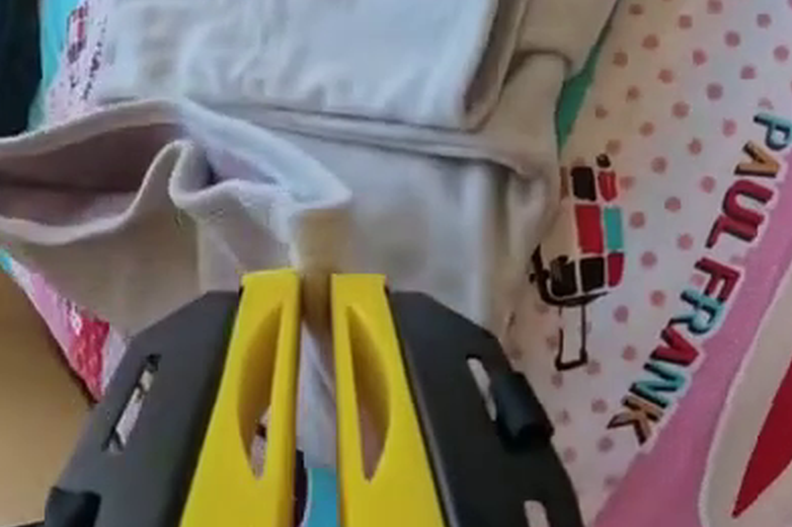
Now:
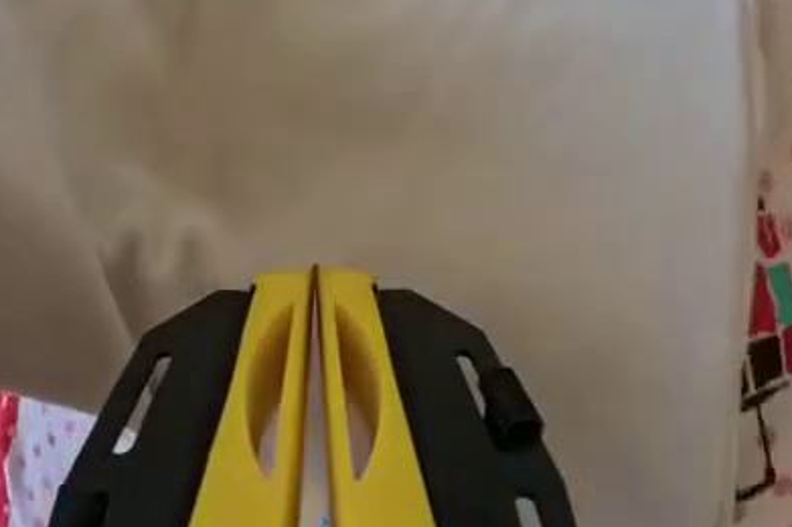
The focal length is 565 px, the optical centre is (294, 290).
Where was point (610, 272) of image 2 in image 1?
[480, 191]
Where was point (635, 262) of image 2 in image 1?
[496, 187]
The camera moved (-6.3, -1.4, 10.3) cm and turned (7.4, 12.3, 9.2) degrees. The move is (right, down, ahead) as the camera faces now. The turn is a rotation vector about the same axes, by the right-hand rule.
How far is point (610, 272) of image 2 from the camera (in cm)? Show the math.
Match in image 1: (480, 191)
Lens distortion: too large to triangulate
Depth ≈ 13.9 cm
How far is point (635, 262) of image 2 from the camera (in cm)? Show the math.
Match in image 1: (496, 187)
Lens distortion: too large to triangulate
Depth ≈ 13.6 cm
